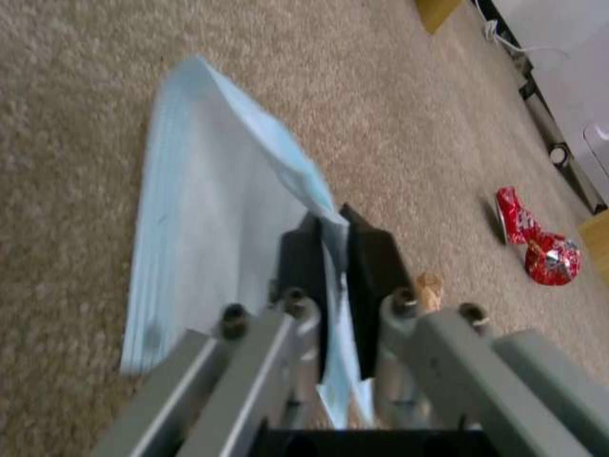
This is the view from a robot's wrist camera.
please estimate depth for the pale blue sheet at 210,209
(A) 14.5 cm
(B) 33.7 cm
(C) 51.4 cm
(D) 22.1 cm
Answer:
(A)
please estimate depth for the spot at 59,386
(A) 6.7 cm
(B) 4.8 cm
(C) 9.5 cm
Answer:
(C)
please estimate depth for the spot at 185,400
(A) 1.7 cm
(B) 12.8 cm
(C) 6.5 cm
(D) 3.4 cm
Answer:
(C)
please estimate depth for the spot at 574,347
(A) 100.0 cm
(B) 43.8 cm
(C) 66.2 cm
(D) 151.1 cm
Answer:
(B)
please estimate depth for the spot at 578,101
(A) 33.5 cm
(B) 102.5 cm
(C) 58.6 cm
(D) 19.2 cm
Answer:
(B)
